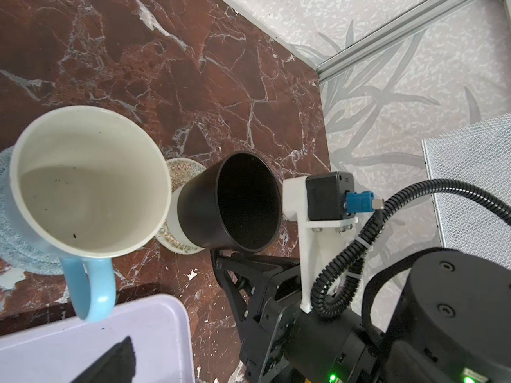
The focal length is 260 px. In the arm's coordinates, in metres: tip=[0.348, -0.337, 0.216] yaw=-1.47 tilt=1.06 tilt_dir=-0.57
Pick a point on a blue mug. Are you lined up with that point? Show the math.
Blue mug: pixel (88, 190)
Spot straight below the gripper: (81, 320)
Error right in the image ≈ -0.012 m (as if seen from straight overhead; perspective puts the point's pixel right of the landing spot)
Error up in the image ≈ 0.104 m
Image right, in the arm's axes = (cos(yaw), sin(yaw)) = (cos(-1.47), sin(-1.47)) = (0.101, -0.995)
Image up, in the arm's axes = (-sin(yaw), cos(yaw)) = (0.995, 0.101)
Move = error right * image right + error up * image up = -0.012 * (0.101, -0.995) + 0.104 * (0.995, 0.101) = (0.102, 0.022) m
Target = tip + move = (0.348, -0.337) + (0.102, 0.022) = (0.450, -0.315) m
Distance to move = sqrt(0.102^2 + 0.022^2) = 0.104 m
Lined up (within 0.02 m)? 0.104 >= 0.02, so no
